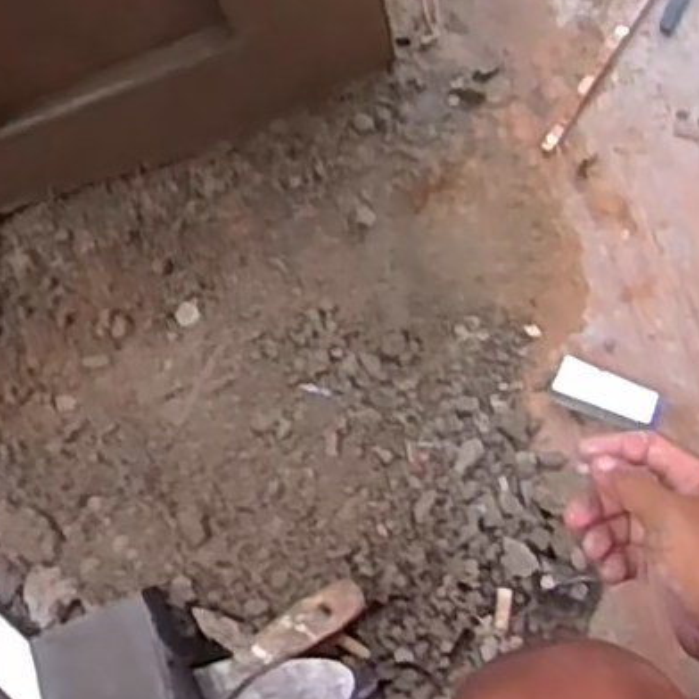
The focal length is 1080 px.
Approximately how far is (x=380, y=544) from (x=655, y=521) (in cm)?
19.8

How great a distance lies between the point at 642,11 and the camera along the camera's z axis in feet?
2.504

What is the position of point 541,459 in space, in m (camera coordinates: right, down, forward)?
(0.129, 0.074, 0.724)

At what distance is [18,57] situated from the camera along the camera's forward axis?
2.075 ft

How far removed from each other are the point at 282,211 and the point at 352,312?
0.090 meters

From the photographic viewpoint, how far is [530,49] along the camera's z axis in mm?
773

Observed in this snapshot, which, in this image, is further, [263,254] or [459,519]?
[263,254]

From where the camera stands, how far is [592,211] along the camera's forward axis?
2.467 ft

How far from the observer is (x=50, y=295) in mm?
771

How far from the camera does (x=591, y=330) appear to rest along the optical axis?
739mm

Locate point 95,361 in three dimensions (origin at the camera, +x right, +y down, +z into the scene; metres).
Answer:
(-0.173, 0.008, 0.753)

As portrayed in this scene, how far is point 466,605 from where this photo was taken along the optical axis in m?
0.687

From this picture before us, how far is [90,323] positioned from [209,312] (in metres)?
0.083

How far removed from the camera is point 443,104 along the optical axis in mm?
772

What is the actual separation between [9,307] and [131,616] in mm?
256

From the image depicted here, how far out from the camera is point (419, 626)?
68.2 cm

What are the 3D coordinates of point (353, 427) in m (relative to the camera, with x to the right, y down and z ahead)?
(0.003, 0.050, 0.706)

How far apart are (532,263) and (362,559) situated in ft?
0.792

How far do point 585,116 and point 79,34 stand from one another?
0.352 metres
